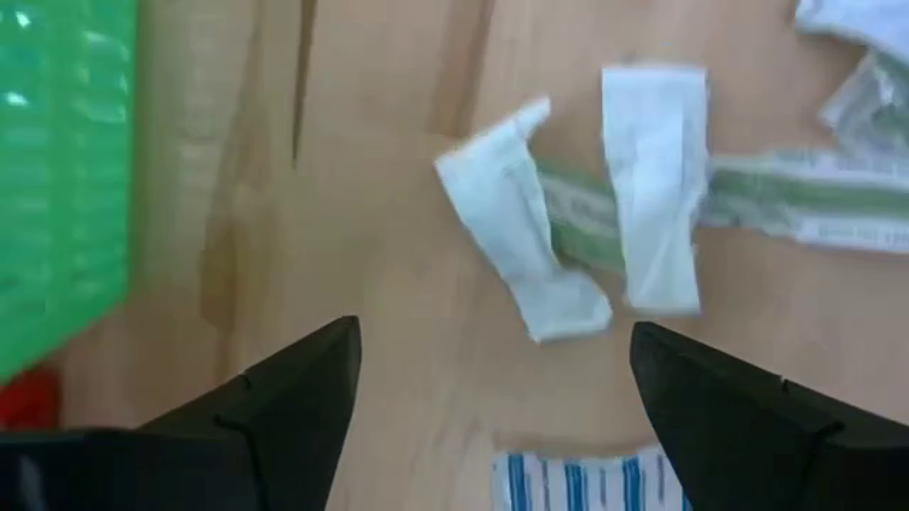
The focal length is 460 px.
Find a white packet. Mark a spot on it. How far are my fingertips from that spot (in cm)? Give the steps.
Where the fingertips would meet: at (501, 340), depth ~ 11.0 cm
White packet: at (487, 171), depth ~ 11.3 cm
Ahead = object depth - fingertip depth = 11.3 - 11.0 = 0.3 cm
Right of the fingertips ~ -0.3 cm
Down from the fingertips ~ -4.1 cm
Distance = sqrt(ahead**2 + right**2 + down**2) = sqrt(0.3**2 + (-0.3)**2 + (-4.1)**2) = 4.1 cm
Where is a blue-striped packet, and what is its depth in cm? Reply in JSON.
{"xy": [629, 483], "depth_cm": 12.6}
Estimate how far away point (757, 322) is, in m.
0.117
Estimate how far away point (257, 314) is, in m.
0.128
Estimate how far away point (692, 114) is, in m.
0.107
